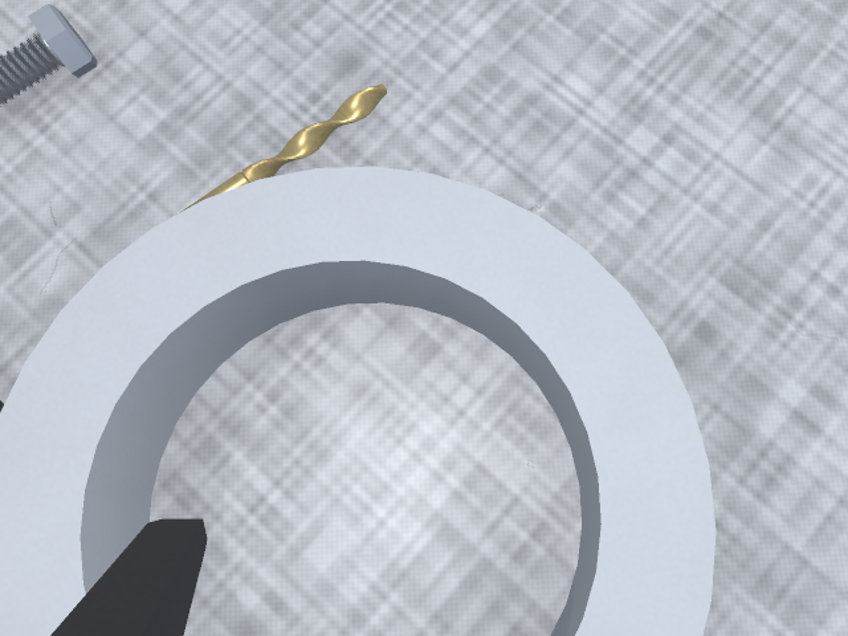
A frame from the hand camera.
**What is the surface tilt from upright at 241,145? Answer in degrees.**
about 90°

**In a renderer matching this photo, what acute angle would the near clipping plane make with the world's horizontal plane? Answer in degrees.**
about 16°

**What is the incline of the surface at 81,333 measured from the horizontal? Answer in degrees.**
about 0°

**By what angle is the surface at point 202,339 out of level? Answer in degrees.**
about 90°

